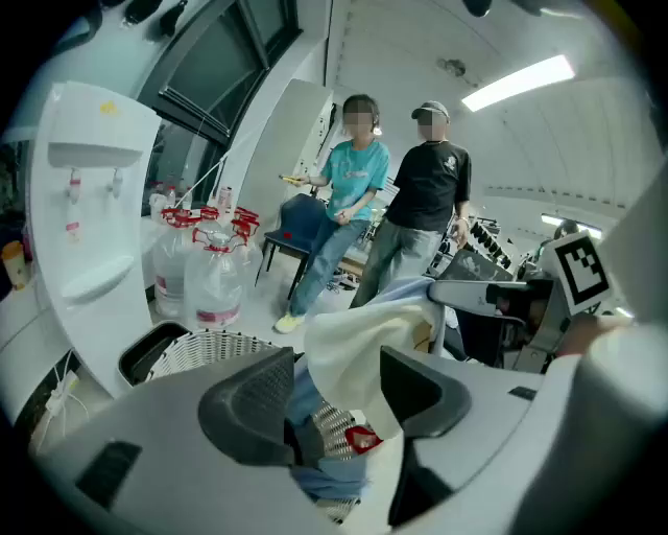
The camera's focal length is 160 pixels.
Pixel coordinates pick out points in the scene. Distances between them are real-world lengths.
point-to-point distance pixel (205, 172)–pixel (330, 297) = 66.1 inches
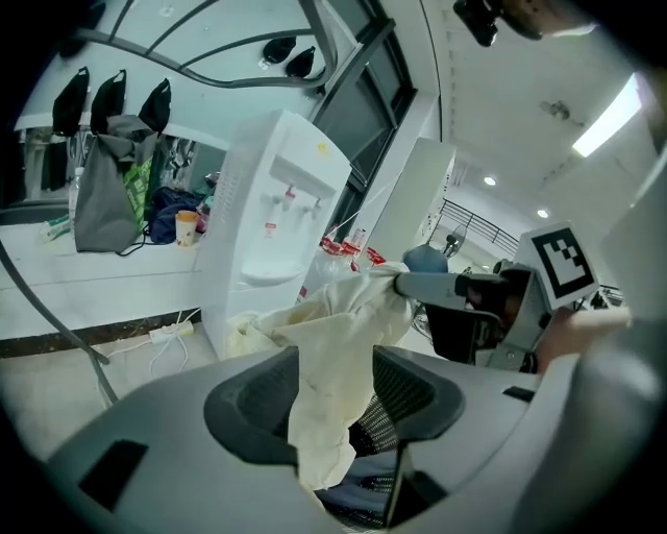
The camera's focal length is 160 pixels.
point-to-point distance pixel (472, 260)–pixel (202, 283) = 295.3 inches
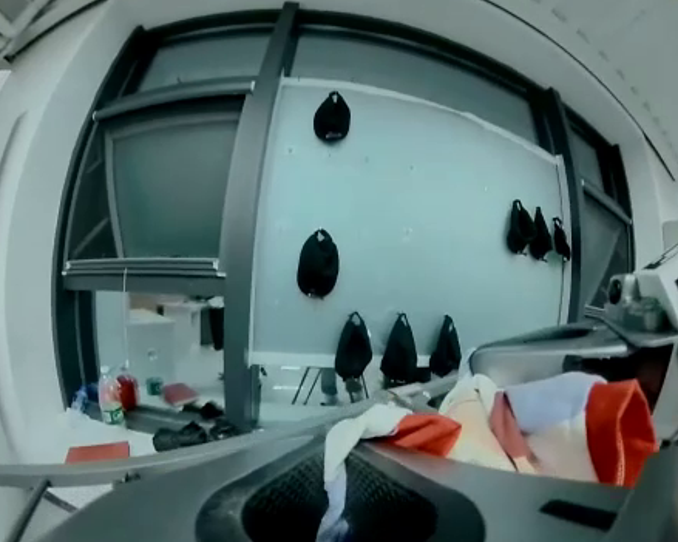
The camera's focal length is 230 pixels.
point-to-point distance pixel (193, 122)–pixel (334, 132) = 25.4 inches
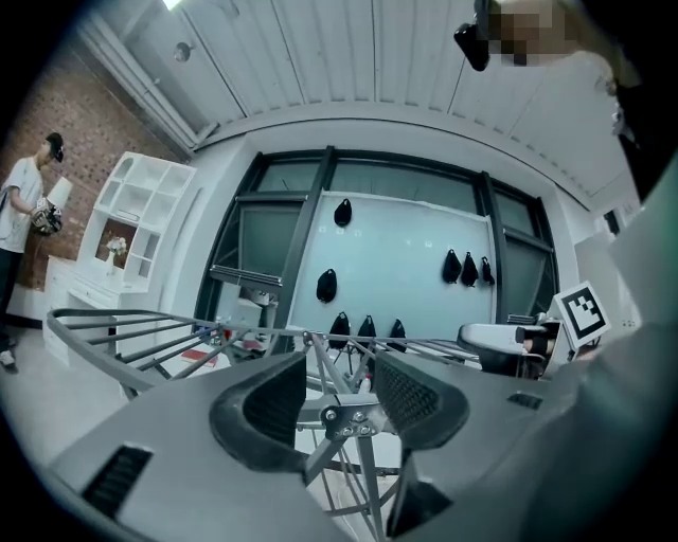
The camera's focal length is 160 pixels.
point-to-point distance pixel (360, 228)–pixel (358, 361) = 41.8 inches
